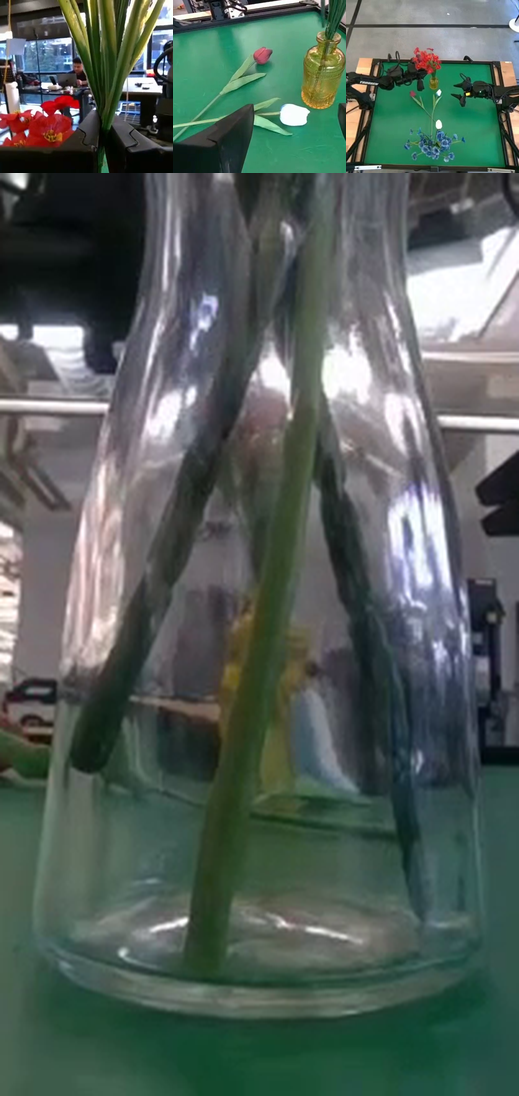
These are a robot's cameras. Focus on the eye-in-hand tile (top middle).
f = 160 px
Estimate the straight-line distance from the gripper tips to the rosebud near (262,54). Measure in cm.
27.2
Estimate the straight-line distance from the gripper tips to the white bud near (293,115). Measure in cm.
14.7
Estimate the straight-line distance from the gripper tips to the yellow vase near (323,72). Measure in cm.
13.6
